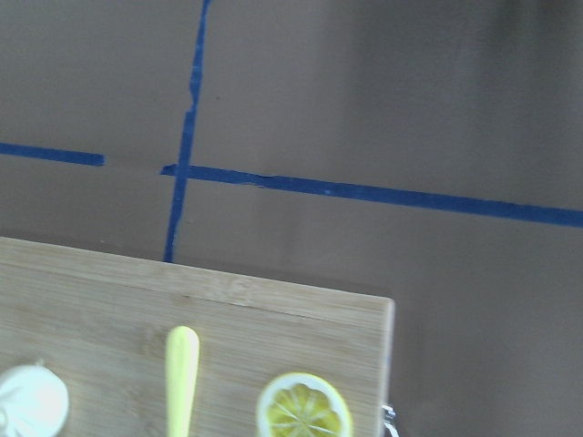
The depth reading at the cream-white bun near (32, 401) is 0.292 m.
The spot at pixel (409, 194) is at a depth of 0.272 m.
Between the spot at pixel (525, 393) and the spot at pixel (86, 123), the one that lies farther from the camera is the spot at pixel (86, 123).
